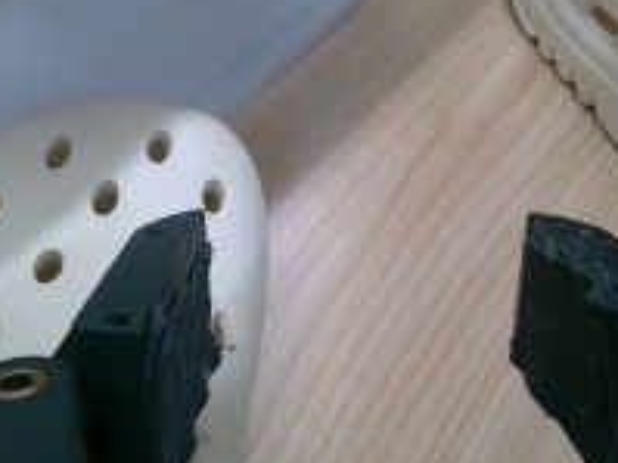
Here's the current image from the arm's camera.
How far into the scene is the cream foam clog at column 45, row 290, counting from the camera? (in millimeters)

approximately 137 millimeters

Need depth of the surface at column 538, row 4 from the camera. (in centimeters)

approximately 33.7 centimeters

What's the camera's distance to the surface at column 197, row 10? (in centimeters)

approximately 28.8 centimeters

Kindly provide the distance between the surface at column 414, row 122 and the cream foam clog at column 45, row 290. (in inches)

approximately 7.7 inches

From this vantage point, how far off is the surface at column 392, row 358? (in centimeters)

approximately 22.8 centimeters

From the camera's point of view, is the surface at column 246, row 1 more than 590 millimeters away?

nope

